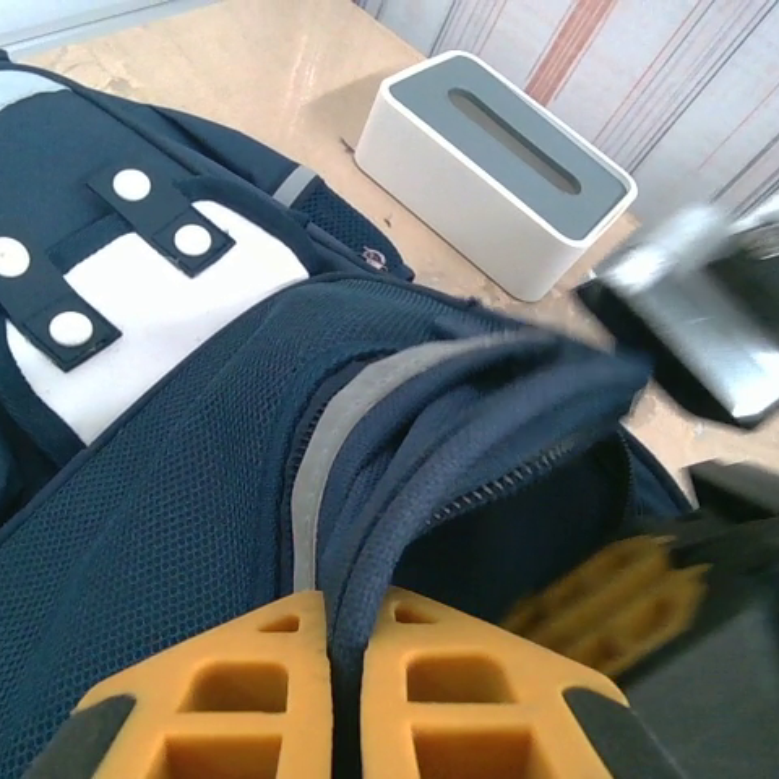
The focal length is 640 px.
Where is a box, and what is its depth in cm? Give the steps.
Location: (490, 171)
Edge pixels: (385, 80), (587, 249)
Span in the image = sqrt((587 - 385)^2 + (249 - 80)^2) = 263 px
True span ≈ 17.9 cm
Distance = focal length * true span / span in the image = 640 * 17.9 / 263 = 43.6 cm
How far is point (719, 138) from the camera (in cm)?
54.7
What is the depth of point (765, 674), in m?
0.103
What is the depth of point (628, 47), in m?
0.549
